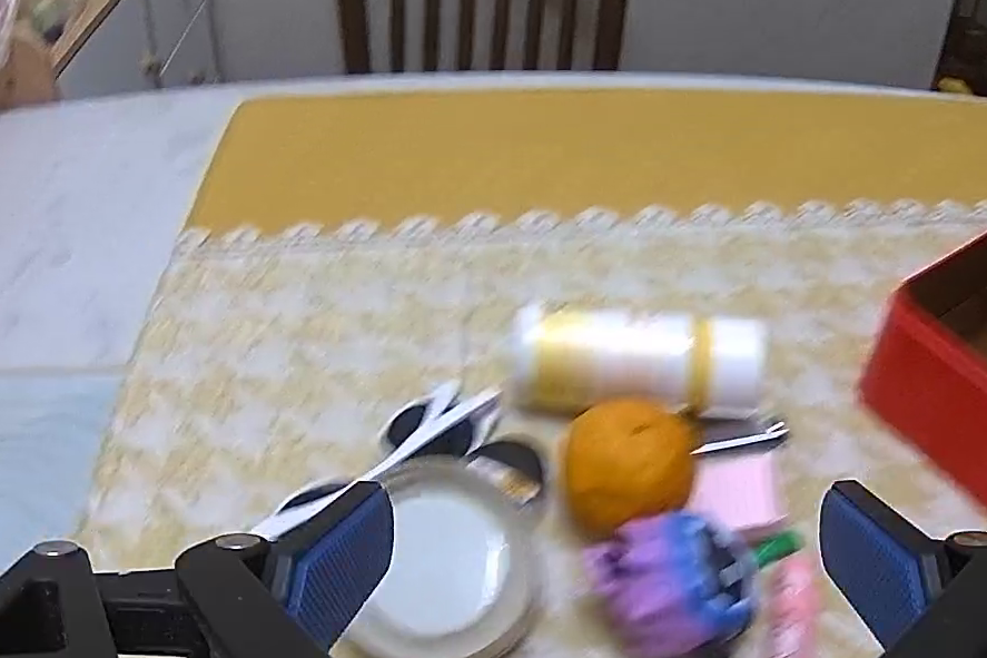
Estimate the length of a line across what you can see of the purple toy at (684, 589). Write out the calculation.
True size: about 5.7 cm
Endpoints: (589, 577), (755, 598)
Size in the image = sqrt((755 - 589)^2 + (598 - 577)^2) = 167 px
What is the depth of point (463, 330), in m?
0.405
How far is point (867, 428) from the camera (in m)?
0.377
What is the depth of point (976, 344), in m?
0.421
